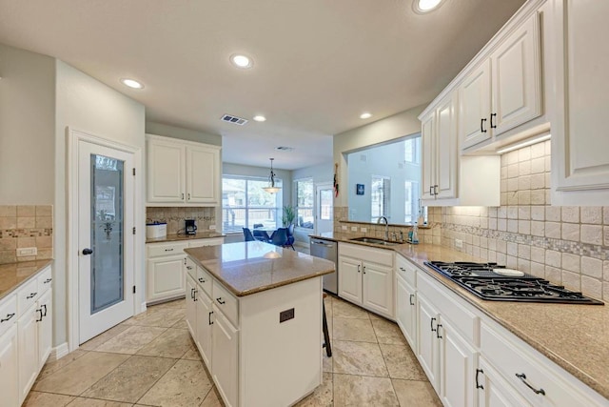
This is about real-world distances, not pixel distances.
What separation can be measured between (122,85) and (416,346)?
388cm

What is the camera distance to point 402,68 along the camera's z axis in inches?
86.4

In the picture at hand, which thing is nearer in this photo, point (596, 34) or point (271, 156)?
point (596, 34)

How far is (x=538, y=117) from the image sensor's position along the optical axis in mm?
1209

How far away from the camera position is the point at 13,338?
1.44m

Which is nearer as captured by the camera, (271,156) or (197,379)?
(197,379)

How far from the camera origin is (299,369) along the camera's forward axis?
5.29 ft

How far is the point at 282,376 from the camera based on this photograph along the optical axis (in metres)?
1.53

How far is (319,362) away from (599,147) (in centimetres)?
189

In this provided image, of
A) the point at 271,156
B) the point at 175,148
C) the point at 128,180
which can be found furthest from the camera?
the point at 271,156

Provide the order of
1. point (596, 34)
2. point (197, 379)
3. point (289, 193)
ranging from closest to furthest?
point (596, 34) < point (197, 379) < point (289, 193)

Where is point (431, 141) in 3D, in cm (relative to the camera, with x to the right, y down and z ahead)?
(128, -62, 240)

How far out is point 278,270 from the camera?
5.62 feet

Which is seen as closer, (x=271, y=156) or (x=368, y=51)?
(x=368, y=51)

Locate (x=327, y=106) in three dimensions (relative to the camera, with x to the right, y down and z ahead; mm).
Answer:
(301, -1252, 3072)

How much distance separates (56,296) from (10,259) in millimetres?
452

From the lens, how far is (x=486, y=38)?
1803 millimetres

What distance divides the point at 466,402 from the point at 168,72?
3.38m

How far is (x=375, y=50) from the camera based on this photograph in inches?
77.3

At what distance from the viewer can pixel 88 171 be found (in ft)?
7.82

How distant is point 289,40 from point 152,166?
8.89ft

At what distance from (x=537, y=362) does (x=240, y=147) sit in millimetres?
5334

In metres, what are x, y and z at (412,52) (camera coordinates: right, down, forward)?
(0.90, -1.25, 1.98)
